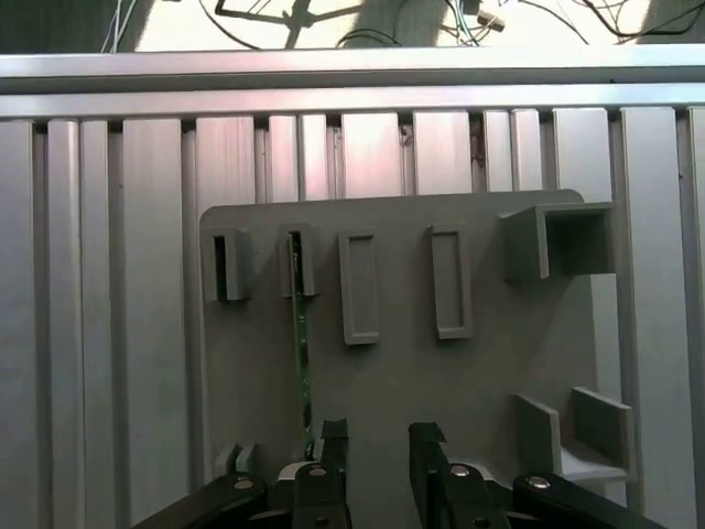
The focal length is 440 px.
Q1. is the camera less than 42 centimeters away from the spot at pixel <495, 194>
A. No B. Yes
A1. B

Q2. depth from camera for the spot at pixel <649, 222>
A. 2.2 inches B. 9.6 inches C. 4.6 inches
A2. B

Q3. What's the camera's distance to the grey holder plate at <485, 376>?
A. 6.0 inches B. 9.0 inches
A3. B

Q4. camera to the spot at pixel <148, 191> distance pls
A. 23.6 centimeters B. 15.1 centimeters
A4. A

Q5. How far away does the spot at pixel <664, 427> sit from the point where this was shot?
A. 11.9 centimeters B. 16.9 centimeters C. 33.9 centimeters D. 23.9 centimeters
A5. D

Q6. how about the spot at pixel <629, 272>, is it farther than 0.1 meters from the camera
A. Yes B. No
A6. A

